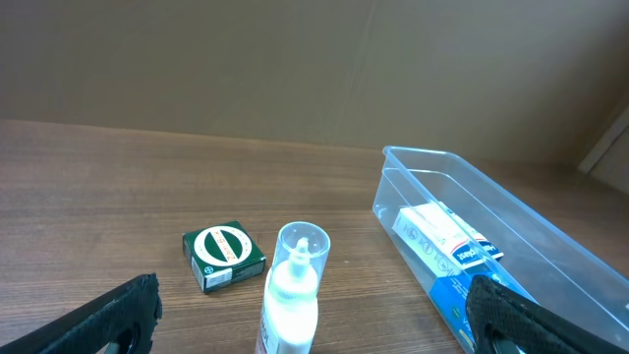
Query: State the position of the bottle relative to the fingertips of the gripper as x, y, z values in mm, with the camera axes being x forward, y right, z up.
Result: [82, -6, -5]
